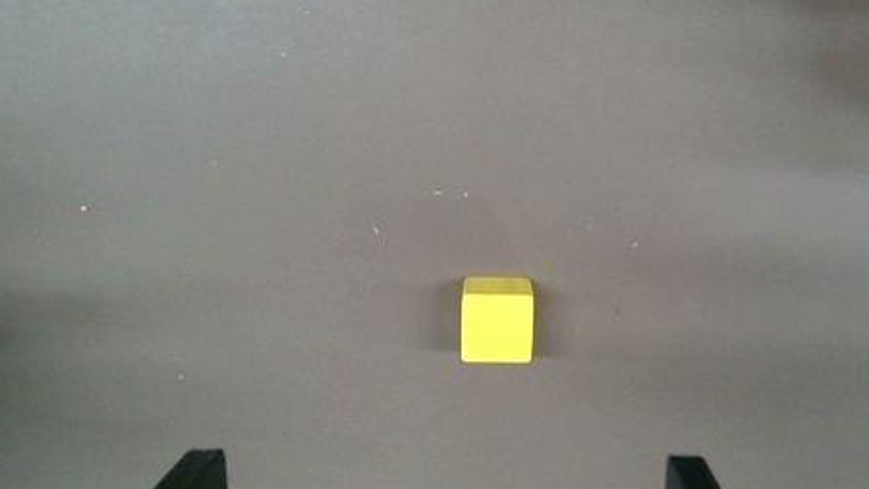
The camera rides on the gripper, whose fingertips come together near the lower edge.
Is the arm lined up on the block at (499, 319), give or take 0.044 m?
no
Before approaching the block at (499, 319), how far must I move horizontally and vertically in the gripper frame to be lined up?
The gripper should go 1 cm right and 6 cm down.
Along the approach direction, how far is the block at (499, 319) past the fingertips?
Something like 35 cm.
